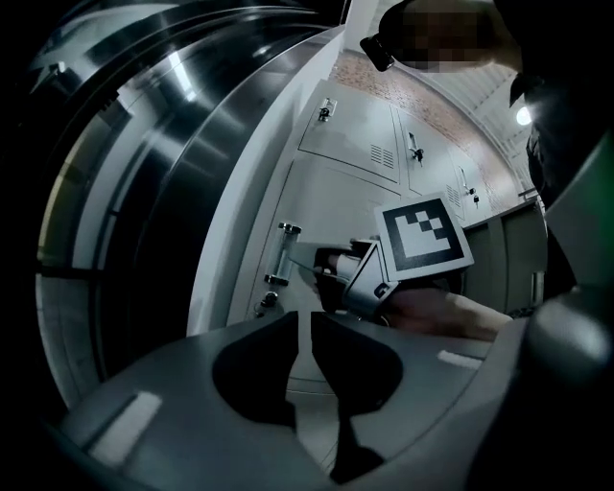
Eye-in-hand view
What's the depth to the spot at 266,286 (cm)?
25.5
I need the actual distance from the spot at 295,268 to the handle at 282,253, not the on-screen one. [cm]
3.8
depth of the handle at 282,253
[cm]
25.9
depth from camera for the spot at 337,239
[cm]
28.6
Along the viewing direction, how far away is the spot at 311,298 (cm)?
26.4
